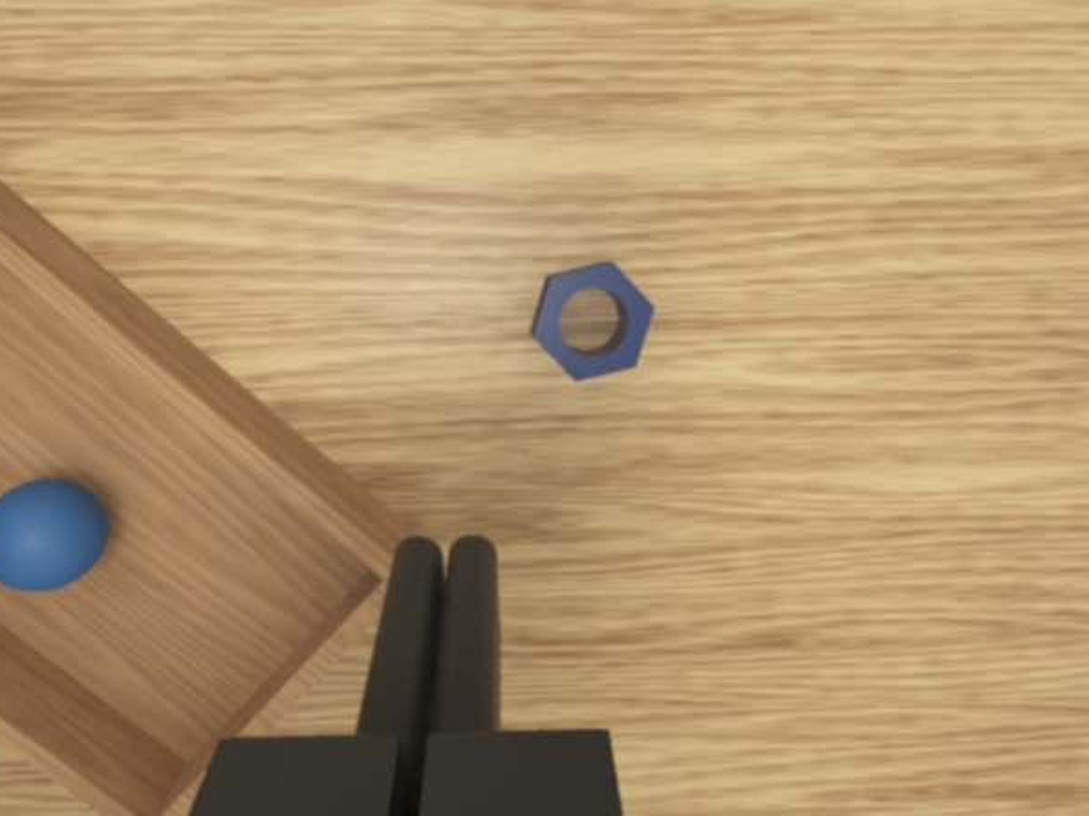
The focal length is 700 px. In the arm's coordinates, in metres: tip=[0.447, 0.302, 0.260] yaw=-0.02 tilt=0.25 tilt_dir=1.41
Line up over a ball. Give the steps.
Ball: pixel (43, 535)
Spot straight below the gripper: (468, 390)
Gap right in the picture ≈ -0.143 m
Gap up in the picture ≈ -0.037 m
Picture right, in the arm's axes = (cos(yaw), sin(yaw)) = (cos(-0.02), sin(-0.02)) = (1.000, -0.020)
Picture up, in the arm's axes = (-sin(yaw), cos(yaw)) = (0.020, 1.000)
Move = gap right × picture right + gap up × picture up = -0.143 × (1.000, -0.020) + (-0.037) × (0.020, 1.000) = (-0.144, -0.034) m
Target = tip + move = (0.447, 0.302) + (-0.144, -0.034) = (0.303, 0.268) m
Distance to move = √((-0.144)² + (-0.034)²) = 0.148 m
Lined up before the move (within 0.02 m)? 0.148 ≥ 0.02, so no
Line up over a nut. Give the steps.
Nut: pixel (625, 330)
Spot straight below the gripper: (468, 390)
Gap right in the picture ≈ 0.058 m
Gap up in the picture ≈ 0.022 m
Picture right, in the arm's axes = (cos(yaw), sin(yaw)) = (cos(-0.02), sin(-0.02)) = (1.000, -0.020)
Picture up, in the arm's axes = (-sin(yaw), cos(yaw)) = (0.020, 1.000)
Move = gap right × picture right + gap up × picture up = 0.058 × (1.000, -0.020) + 0.022 × (0.020, 1.000) = (0.058, 0.021) m
Target = tip + move = (0.447, 0.302) + (0.058, 0.021) = (0.505, 0.323) m
Distance to move = √(0.058² + 0.021²) = 0.062 m
Lined up before the move (within 0.02 m)? 0.062 ≥ 0.02, so no
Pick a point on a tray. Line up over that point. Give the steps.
Tray: pixel (185, 516)
Spot straight below the gripper: (468, 390)
Gap right in the picture ≈ -0.112 m
Gap up in the picture ≈ -0.045 m
Picture right, in the arm's axes = (cos(yaw), sin(yaw)) = (cos(-0.02), sin(-0.02)) = (1.000, -0.020)
Picture up, in the arm's axes = (-sin(yaw), cos(yaw)) = (0.020, 1.000)
Move = gap right × picture right + gap up × picture up = -0.112 × (1.000, -0.020) + (-0.045) × (0.020, 1.000) = (-0.113, -0.043) m
Target = tip + move = (0.447, 0.302) + (-0.113, -0.043) = (0.334, 0.259) m
Distance to move = √((-0.113)² + (-0.043)²) = 0.121 m
Lined up before the move (within 0.02 m)? 0.121 ≥ 0.02, so no
